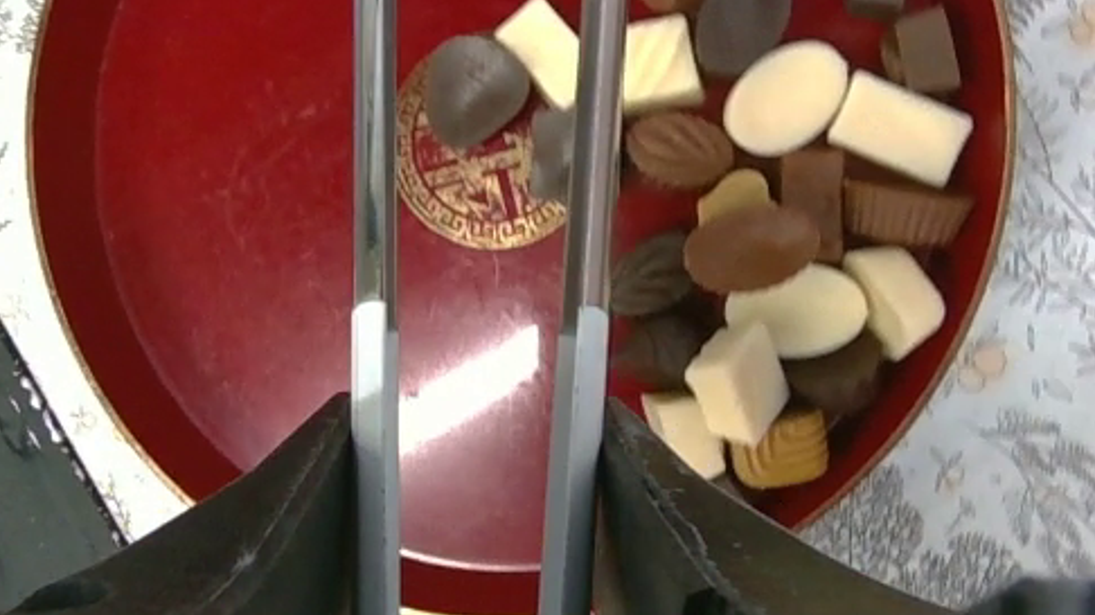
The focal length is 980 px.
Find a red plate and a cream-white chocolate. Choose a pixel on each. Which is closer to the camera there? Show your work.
Red plate: at (190, 120), depth ≈ 33.3 cm
Cream-white chocolate: at (900, 129), depth ≈ 28.3 cm
Comparison: 28.3 < 33.3
Closer to the camera: cream-white chocolate
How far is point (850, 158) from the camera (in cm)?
29.0
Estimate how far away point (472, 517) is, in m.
0.321
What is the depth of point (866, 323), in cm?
28.6
